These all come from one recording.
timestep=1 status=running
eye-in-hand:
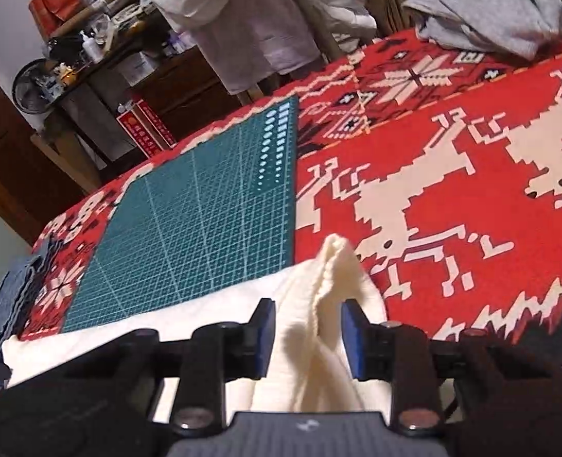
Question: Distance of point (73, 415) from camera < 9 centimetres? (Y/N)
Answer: Y

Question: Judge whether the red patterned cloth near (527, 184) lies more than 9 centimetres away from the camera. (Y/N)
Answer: Y

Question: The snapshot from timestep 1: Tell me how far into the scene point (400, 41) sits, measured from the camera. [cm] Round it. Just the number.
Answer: 43

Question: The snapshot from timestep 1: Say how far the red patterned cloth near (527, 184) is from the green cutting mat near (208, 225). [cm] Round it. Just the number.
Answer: 27

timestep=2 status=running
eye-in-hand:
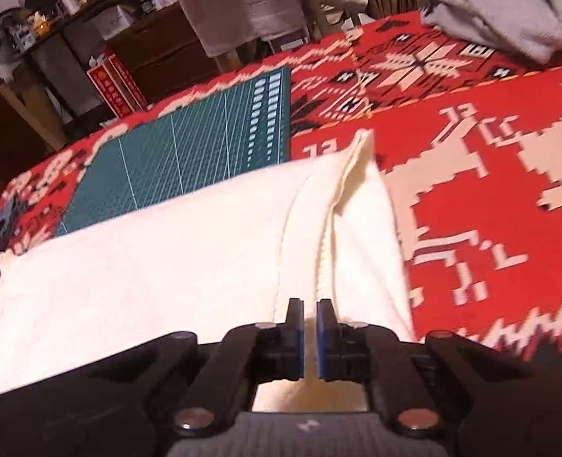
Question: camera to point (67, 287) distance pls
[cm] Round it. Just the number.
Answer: 29

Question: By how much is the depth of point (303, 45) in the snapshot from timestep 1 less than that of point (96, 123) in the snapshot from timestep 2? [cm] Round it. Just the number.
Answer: 131

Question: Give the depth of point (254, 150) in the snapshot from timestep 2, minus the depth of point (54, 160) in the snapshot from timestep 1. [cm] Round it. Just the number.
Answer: -205

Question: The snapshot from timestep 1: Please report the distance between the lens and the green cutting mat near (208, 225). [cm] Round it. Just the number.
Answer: 35

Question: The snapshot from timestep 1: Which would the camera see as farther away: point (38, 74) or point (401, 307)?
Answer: point (38, 74)

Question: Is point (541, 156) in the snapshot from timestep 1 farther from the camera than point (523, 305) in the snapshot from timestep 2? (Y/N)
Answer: Y

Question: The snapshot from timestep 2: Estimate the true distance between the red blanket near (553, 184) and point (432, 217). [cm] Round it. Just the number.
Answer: 8

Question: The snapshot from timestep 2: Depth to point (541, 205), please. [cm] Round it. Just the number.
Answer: 18

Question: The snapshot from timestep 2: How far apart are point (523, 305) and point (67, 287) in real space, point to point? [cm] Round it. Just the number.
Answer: 33

